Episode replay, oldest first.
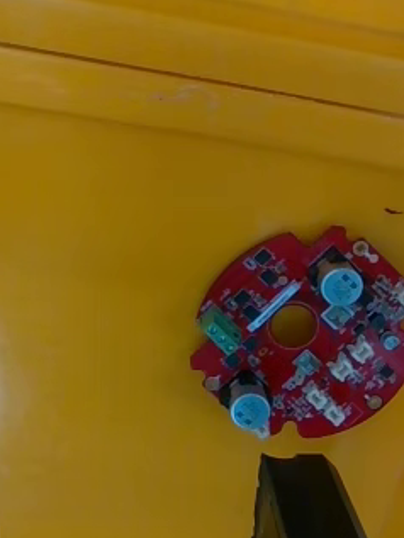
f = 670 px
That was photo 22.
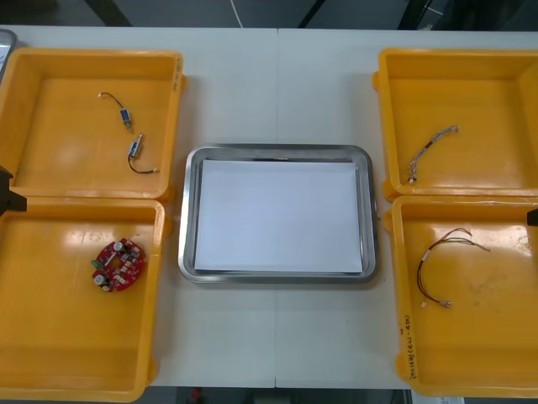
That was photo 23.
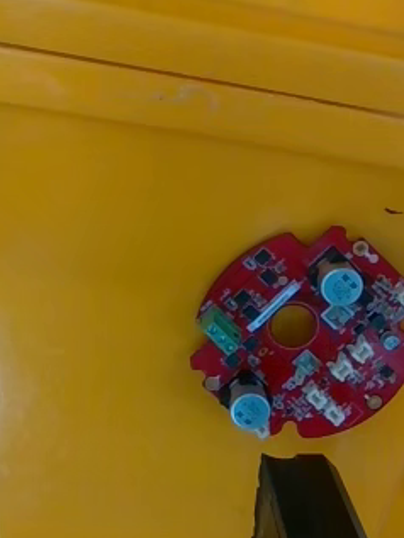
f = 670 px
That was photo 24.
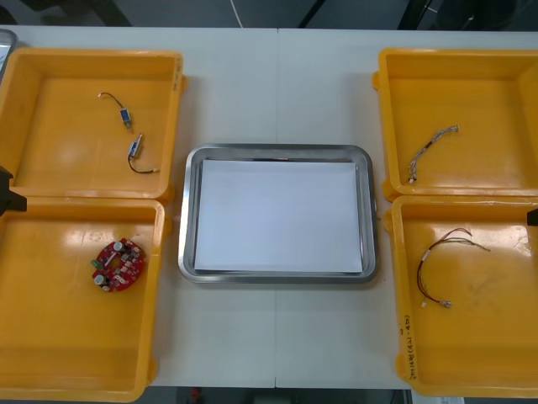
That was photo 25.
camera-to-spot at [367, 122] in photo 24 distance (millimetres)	194
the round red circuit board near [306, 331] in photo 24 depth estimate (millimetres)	298
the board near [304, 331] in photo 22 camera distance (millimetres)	296
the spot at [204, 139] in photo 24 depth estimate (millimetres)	255
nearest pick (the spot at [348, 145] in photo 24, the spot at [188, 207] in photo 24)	spot at [348, 145] in photo 24
